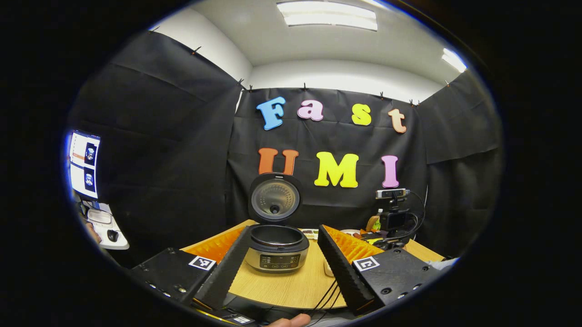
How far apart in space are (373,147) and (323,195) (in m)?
0.630

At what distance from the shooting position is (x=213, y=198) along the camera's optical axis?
1.044 metres

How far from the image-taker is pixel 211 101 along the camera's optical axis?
3.185ft

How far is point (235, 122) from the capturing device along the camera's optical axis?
127.6 cm

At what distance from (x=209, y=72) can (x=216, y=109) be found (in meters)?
0.405

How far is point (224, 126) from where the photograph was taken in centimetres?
115.3

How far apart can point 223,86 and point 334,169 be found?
50.78 inches

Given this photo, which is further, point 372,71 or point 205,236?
point 372,71

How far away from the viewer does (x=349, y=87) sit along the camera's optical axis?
4.494 feet

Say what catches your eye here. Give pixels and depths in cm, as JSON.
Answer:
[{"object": "silver rice cooker", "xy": [276, 249], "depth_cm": 36.8}]

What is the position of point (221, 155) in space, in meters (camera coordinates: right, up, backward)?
(-0.583, 0.088, -1.134)

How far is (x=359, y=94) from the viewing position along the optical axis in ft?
3.913

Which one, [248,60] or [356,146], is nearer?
[356,146]

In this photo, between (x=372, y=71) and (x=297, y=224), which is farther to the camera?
(x=372, y=71)

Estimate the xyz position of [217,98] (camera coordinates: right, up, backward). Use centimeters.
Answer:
(-63.3, 65.2, -102.5)

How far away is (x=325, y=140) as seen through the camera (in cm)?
116.8

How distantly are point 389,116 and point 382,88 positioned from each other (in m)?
0.638

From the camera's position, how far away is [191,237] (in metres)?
0.788
